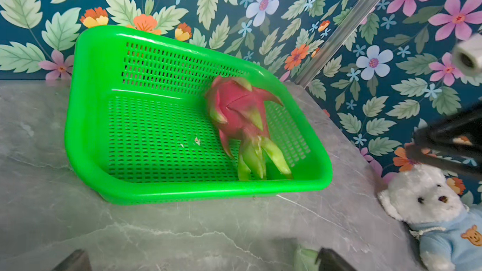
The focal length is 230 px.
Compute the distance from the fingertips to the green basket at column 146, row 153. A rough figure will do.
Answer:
The green basket at column 146, row 153 lies roughly 276 mm from the fingertips.
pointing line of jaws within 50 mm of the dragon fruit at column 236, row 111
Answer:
Nope.
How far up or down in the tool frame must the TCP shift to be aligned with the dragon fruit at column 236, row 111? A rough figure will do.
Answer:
For the arm to point straight at the dragon fruit at column 236, row 111, its up/down shift in the tool frame is 63 mm down.
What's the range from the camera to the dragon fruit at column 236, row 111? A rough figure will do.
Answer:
Along the camera's viewing axis, the dragon fruit at column 236, row 111 is 385 mm out.
